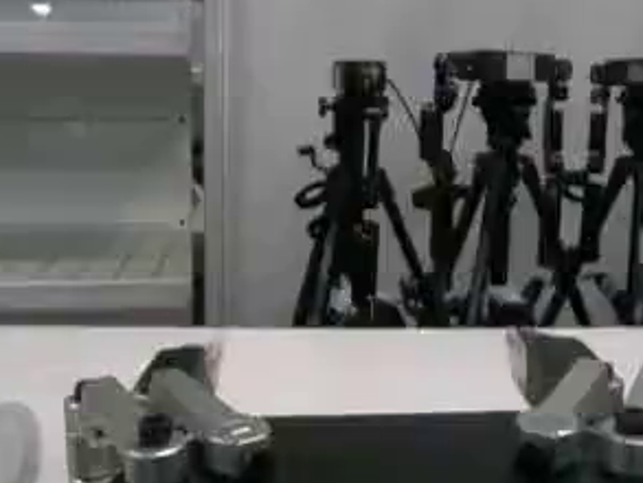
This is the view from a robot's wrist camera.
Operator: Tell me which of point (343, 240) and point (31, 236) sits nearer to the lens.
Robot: Point (343, 240)
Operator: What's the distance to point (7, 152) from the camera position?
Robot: 4.6 feet
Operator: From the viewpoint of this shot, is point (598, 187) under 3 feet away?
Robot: No
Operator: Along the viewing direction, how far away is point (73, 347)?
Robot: 2.2 feet
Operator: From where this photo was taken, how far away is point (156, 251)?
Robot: 4.2 feet
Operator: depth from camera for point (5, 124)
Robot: 4.5 feet
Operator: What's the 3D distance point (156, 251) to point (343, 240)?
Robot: 1.2 feet
